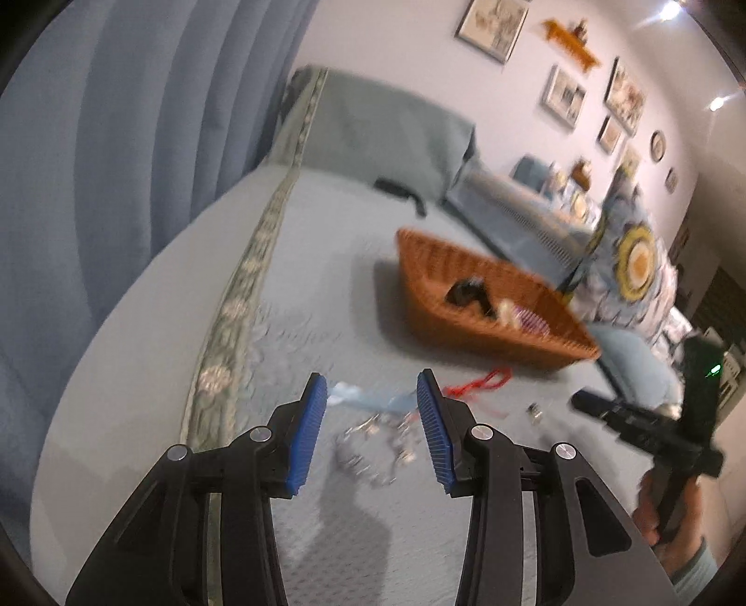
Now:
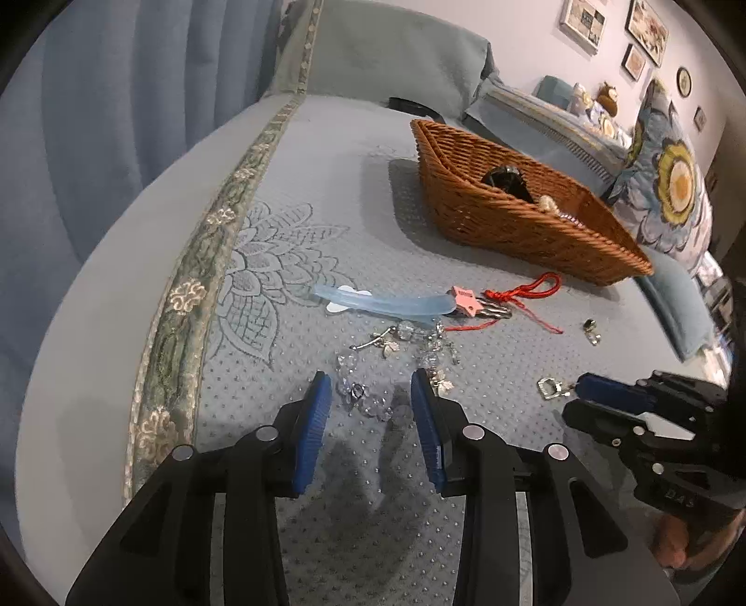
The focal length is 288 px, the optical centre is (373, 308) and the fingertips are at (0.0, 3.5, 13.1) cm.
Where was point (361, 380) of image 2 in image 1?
[352, 452]
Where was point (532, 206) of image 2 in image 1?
[487, 321]
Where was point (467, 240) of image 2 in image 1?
[436, 342]
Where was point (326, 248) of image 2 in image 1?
[324, 350]
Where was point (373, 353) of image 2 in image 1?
[361, 434]
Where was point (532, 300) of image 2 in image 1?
[483, 391]
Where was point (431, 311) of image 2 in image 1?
[404, 404]
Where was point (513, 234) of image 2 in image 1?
[471, 341]
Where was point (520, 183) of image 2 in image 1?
[481, 292]
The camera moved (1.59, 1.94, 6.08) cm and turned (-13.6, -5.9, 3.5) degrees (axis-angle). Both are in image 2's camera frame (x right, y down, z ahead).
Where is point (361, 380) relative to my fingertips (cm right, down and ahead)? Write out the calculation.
Same point in image 1: (352, 452)
Lens distortion: small
Without the rotation = (352, 452) rotated by (13.6, 5.9, -3.5) degrees = (388, 374)
Parallax in x = 388 − 361 = 27 px
Pixels from centre = 388 − 373 = 15 px
Depth = (focal length × move right − pixels from centre × move ahead) / parallax = (288 × 1.59 − 15 × 6.08) / 27 = (457.92 − 91.2) / 27 = 366.72 / 27 = 13.6 cm
Right of the camera = (x − centre x) × depth / focal length = (361 − 373) × 13.6 / 288 = -0.6 cm
Down from the camera = (y − centre y) × depth / focal length = (380 − 308) × 13.6 / 288 = 3.4 cm
From the fingertips = (right, down, depth) − fingertips = (-0.6, 3.4, 13.6) − (0.0, 3.5, 13.1) = (-0.6, -0.1, 0.5) cm
Between the fingers? maybe
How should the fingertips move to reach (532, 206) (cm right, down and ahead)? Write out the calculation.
Same point in image 1: (487, 321)
Lens distortion: too large to triangulate
Depth ≈ 17.2 cm
Right of the camera ≈ 11.3 cm
Down from the camera ≈ -7.2 cm
From the fingertips = (right, down, depth) − fingertips = (11.3, -7.2, 17.2) − (0.0, 3.5, 13.1) = (11.3, -10.7, 4.1) cm
Between the fingers? no
